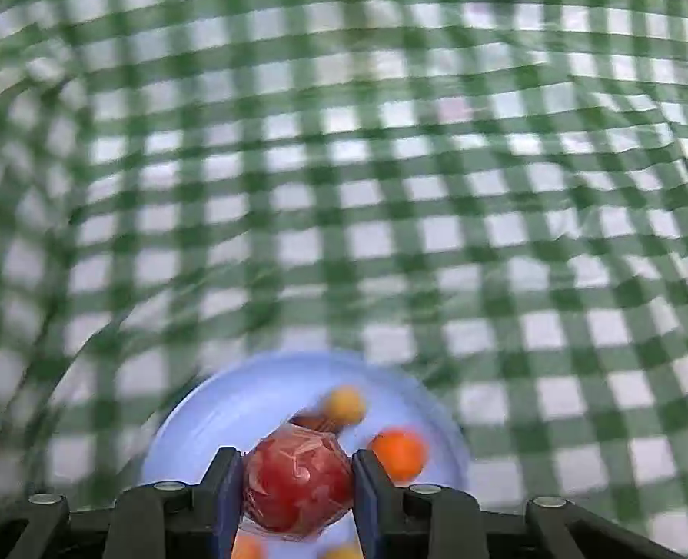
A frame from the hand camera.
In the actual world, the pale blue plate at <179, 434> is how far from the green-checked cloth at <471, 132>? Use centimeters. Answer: The straight-line distance between the pale blue plate at <179, 434> and the green-checked cloth at <471, 132> is 42 cm.
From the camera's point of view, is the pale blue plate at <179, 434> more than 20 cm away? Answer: yes
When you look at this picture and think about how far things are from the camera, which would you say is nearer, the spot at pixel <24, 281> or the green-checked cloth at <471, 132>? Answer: In the comparison between the spot at pixel <24, 281> and the green-checked cloth at <471, 132>, the closer to the camera is the spot at pixel <24, 281>.
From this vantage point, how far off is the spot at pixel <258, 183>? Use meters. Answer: The range from the camera to the spot at pixel <258, 183> is 0.53 m.
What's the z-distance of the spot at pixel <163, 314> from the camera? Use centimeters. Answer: The estimated depth of the spot at pixel <163, 314> from the camera is 42 cm.
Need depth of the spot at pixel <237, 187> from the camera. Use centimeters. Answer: The estimated depth of the spot at pixel <237, 187> from the camera is 52 cm.
